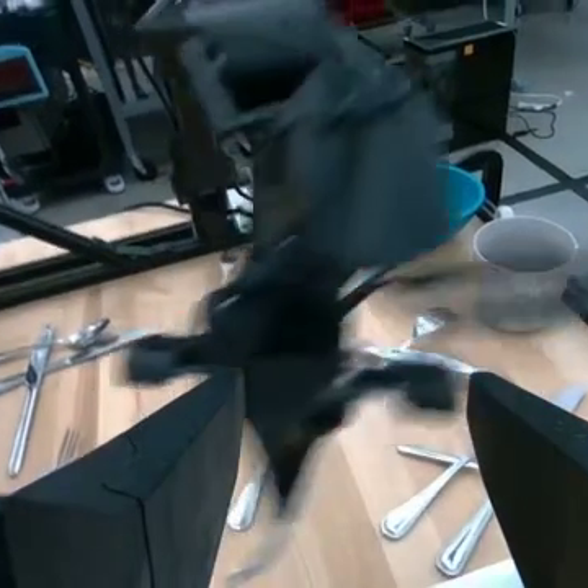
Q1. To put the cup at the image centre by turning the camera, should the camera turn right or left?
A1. Right

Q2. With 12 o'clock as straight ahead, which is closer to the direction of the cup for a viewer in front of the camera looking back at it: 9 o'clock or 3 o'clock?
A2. 9 o'clock

